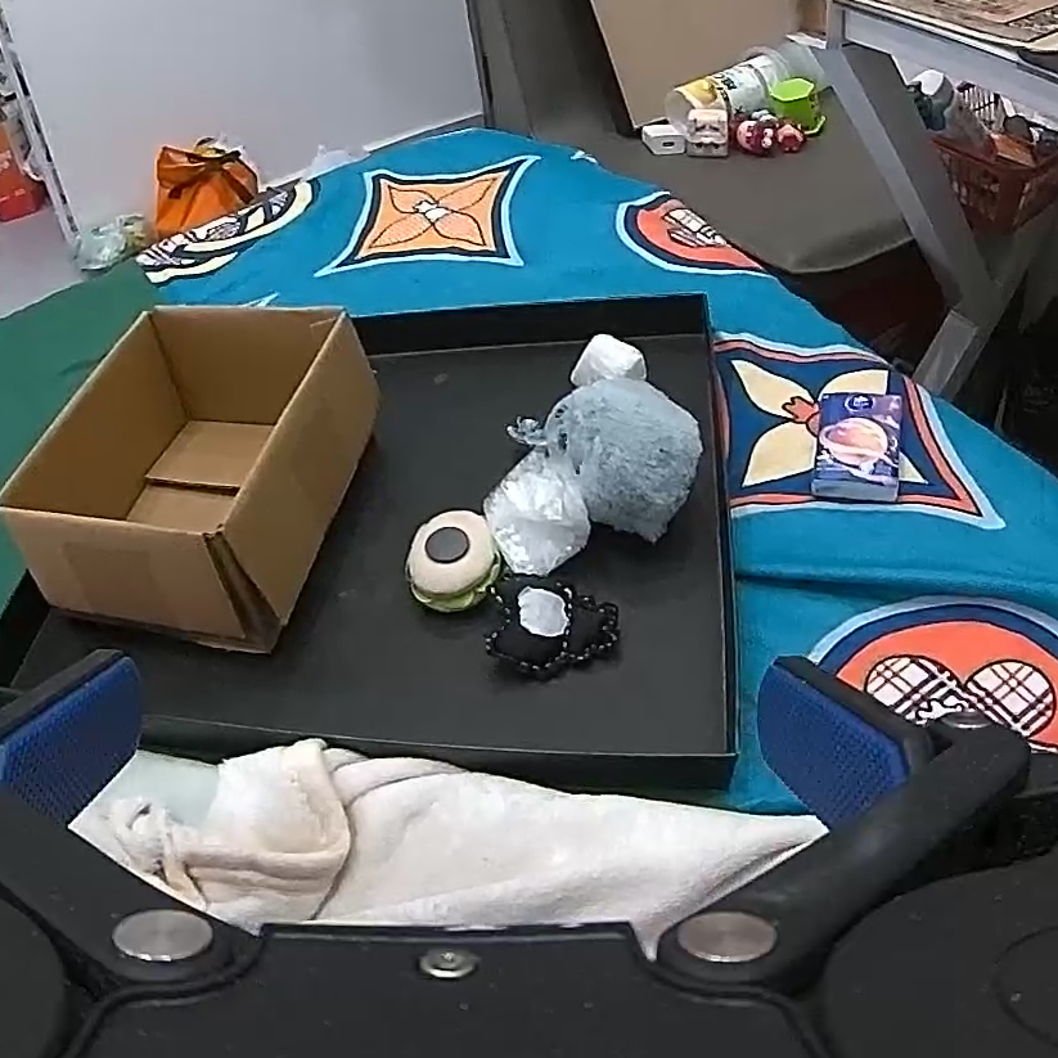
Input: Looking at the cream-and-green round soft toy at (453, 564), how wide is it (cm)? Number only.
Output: 5.0
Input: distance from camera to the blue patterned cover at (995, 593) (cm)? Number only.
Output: 43.7
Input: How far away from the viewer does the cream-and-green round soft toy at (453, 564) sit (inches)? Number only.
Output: 19.8
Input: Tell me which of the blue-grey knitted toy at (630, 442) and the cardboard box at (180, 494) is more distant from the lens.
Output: cardboard box
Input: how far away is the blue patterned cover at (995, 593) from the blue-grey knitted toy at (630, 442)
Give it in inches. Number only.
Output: 8.4
